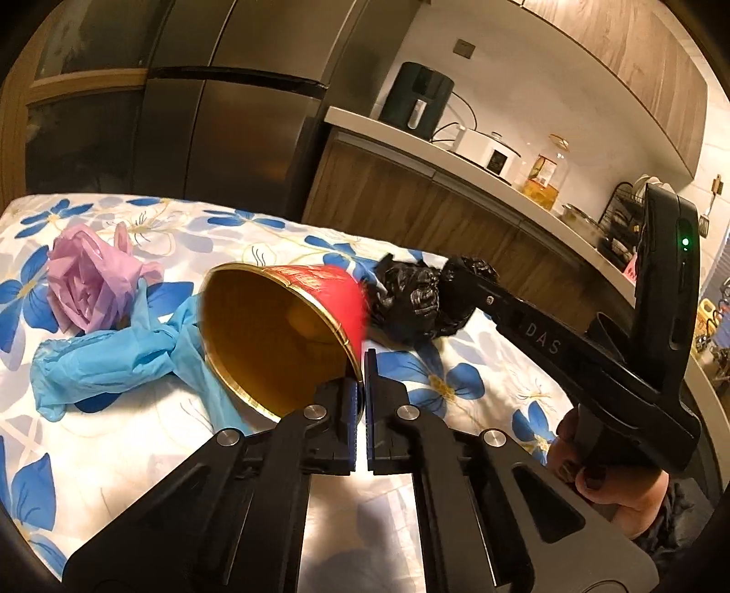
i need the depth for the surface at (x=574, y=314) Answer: Roughly 75.2 centimetres
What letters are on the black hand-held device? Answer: The letters "DAS" are printed on it.
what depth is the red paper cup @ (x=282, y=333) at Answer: Roughly 15.2 centimetres
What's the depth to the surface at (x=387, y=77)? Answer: Roughly 98.5 centimetres
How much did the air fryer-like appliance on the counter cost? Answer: I can't tell its price from the photo.
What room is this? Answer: It looks like a kitchen, with a counter, cabinets and appliances.
